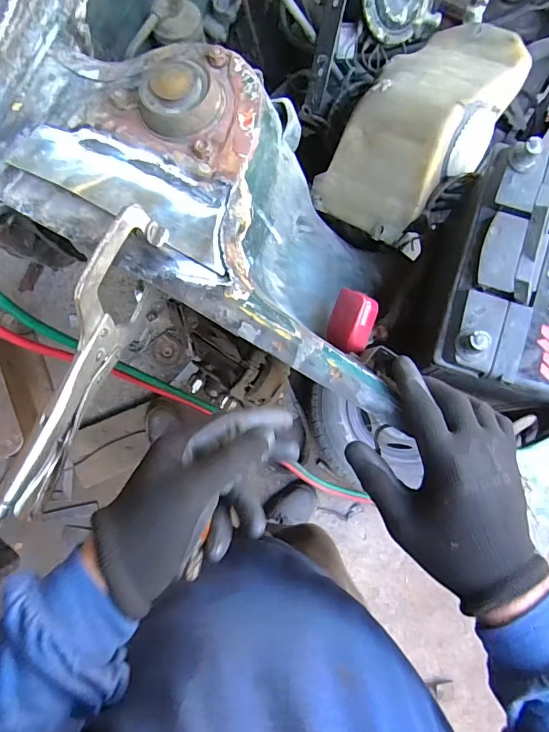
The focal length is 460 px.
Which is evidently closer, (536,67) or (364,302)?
(364,302)

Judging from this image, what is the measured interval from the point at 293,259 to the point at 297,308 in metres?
0.05

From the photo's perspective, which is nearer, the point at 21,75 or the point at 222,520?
the point at 222,520

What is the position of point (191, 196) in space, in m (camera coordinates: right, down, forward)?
(-0.071, -0.145, 0.394)

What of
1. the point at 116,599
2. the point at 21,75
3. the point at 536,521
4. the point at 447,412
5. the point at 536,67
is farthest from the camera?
the point at 536,67

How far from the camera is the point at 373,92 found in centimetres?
48.6

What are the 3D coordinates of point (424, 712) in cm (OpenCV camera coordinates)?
(10.1, 23.4, 31.0)

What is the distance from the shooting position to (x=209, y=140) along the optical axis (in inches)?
15.90

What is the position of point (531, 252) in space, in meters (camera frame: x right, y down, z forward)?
(0.208, -0.091, 0.370)

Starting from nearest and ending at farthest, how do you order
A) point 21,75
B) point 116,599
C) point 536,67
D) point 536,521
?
1. point 116,599
2. point 536,521
3. point 21,75
4. point 536,67

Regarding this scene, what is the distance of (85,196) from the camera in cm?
40.5

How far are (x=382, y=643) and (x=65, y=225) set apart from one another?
0.43 metres

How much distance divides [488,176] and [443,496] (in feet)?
1.04

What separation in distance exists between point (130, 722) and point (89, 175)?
40.8 cm

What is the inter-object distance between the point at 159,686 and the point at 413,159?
19.74 inches

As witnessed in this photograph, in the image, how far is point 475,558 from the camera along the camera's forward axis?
314 millimetres

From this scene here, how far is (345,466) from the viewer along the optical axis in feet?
4.20

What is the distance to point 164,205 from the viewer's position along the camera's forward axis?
15.37 inches

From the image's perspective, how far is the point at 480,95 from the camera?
0.47 metres

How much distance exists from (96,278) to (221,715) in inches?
11.08

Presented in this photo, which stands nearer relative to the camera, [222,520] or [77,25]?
[222,520]

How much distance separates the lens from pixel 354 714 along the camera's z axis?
0.26 meters

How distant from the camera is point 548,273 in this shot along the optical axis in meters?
0.41
